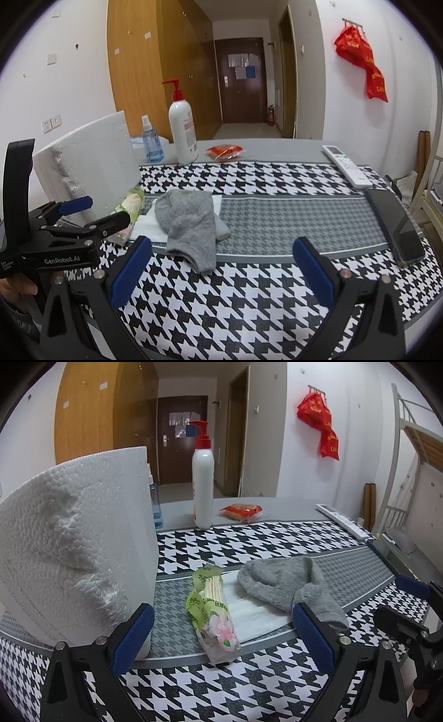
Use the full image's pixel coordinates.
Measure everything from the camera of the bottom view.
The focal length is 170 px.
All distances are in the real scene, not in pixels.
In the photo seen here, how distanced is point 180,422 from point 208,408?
0.664 meters

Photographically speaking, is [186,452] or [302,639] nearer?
[302,639]

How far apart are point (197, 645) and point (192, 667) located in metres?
0.024

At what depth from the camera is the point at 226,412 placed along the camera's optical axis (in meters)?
2.035

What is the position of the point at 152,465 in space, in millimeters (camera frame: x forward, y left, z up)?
(2569, 1263, 1601)

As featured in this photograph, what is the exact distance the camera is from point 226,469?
98.61 inches

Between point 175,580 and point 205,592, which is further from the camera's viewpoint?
point 175,580

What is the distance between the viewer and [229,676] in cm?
12.1

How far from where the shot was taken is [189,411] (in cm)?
252.7

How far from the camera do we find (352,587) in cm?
20.4

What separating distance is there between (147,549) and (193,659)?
124mm

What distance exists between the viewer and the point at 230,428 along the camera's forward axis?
6.837ft

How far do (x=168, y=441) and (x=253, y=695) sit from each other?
3862mm

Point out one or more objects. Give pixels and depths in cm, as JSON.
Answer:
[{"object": "tissue pack", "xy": [213, 614], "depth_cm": 12.7}]

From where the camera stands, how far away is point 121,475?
97 millimetres

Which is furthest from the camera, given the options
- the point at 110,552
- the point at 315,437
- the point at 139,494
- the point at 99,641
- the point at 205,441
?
the point at 315,437

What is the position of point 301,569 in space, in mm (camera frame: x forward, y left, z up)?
(186, -93, -17)

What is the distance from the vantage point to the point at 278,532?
32.1 cm
